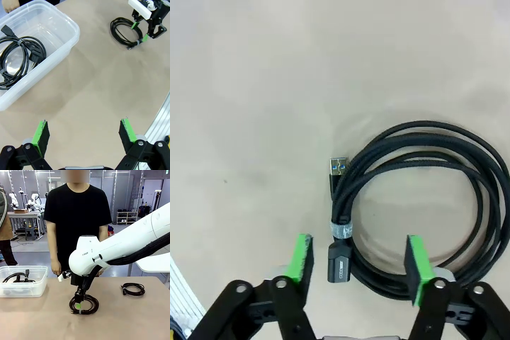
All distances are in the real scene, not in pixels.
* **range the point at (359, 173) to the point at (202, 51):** 6.9in.
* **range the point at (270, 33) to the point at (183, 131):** 4.9in.
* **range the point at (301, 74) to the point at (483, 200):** 6.8in.
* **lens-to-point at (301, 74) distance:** 7.1in.
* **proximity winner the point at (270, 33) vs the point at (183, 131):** The point at (270, 33).
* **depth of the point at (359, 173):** 7.3in.
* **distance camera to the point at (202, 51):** 7.4in.
